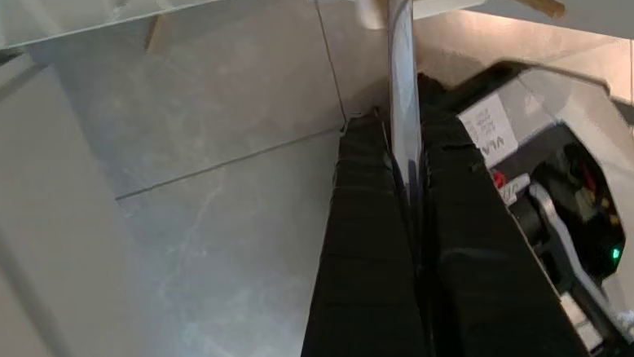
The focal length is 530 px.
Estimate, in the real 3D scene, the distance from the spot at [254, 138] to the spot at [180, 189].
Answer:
14.9 cm
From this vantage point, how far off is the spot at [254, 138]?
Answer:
91.3 cm
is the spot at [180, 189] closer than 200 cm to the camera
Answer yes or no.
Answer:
yes
